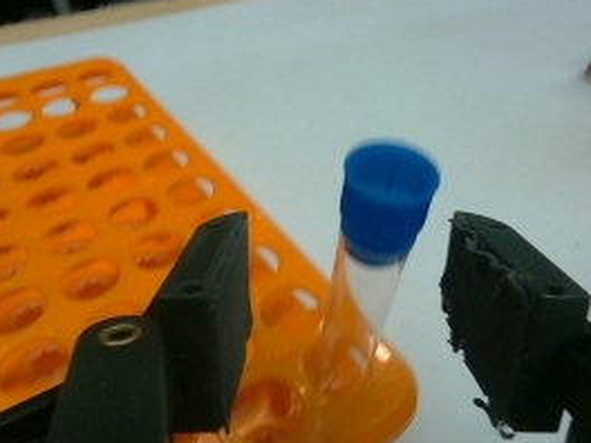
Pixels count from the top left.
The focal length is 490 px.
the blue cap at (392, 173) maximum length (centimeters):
2.2
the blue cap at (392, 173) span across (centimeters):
1.4
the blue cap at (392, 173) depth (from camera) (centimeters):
8.4
